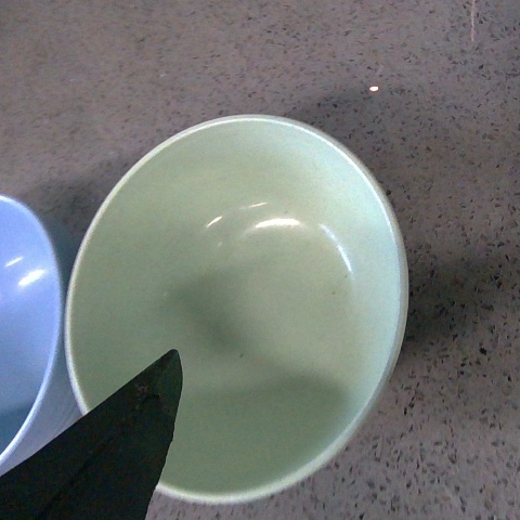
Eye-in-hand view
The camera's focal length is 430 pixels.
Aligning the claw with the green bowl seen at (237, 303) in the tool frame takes 42 mm left and 41 mm down.
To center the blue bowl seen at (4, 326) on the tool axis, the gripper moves 175 mm left and 75 mm down.
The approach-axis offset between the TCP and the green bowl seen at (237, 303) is 82 mm.
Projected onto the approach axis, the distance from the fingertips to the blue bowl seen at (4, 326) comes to 107 mm.
